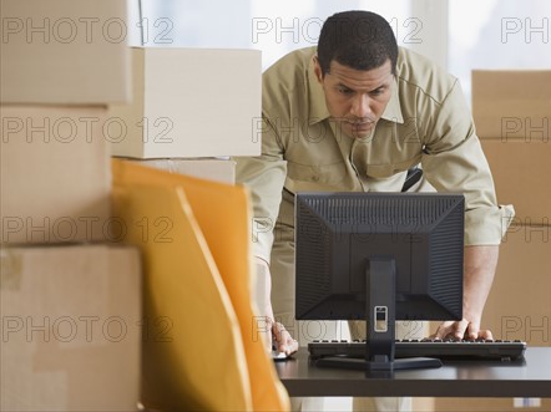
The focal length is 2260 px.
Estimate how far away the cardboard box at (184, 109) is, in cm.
400.2
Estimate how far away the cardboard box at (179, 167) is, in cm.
384.7
